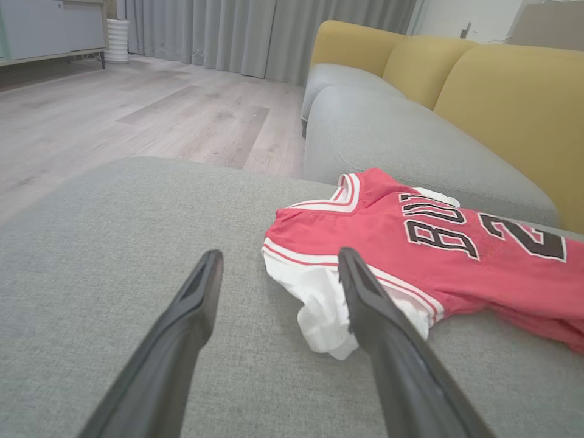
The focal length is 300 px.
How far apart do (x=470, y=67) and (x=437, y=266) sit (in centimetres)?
141.2

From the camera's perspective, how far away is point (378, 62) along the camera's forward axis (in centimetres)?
258.8

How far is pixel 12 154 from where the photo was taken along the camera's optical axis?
104.8 centimetres

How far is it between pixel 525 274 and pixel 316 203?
8.15 inches

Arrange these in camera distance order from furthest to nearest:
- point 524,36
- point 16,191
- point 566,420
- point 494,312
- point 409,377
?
point 524,36
point 16,191
point 494,312
point 566,420
point 409,377

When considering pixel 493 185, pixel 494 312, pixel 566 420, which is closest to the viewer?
pixel 566 420

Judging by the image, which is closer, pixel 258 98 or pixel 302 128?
pixel 302 128

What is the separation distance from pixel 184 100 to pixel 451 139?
182.2 cm

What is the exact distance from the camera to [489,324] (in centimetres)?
24.8

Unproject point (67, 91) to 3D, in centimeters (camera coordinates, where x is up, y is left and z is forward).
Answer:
(81.1, 141.8, 180.3)

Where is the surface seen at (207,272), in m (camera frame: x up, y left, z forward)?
(-0.016, 0.025, 0.087)

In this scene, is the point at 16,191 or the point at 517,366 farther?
the point at 16,191

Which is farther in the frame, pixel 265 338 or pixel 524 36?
pixel 524 36

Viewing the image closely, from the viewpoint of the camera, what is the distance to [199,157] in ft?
4.37

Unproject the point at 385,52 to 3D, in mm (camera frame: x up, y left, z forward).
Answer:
(1389, -782, 2541)

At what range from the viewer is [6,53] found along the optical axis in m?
1.57

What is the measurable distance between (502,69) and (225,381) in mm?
1378

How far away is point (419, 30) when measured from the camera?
2.88 m

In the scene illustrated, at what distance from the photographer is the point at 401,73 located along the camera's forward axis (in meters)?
2.10

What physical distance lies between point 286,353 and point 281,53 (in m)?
3.79

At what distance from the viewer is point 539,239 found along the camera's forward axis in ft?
0.96

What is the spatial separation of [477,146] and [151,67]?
3.07 meters

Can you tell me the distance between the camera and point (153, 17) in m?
3.28
